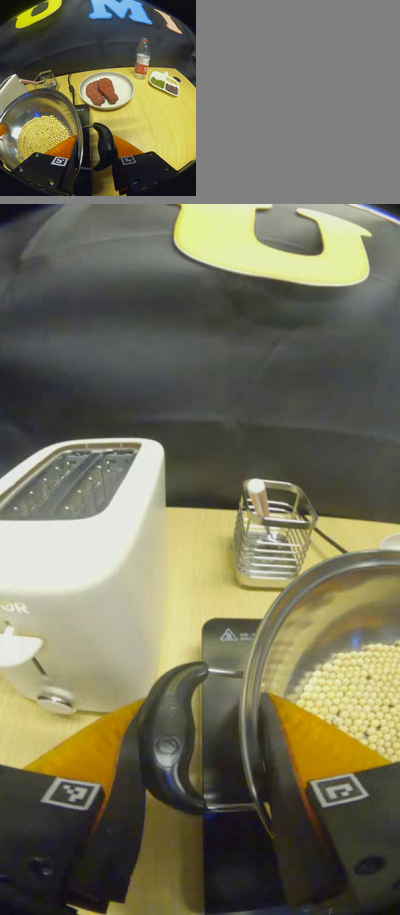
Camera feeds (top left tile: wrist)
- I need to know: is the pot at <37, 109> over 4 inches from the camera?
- Yep.
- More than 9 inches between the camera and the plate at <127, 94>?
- Yep.
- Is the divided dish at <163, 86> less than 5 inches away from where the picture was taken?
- Nope.
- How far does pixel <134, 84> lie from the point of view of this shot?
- 14.1 inches from the camera.
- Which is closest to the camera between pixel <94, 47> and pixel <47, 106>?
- The nearer one is pixel <47, 106>.
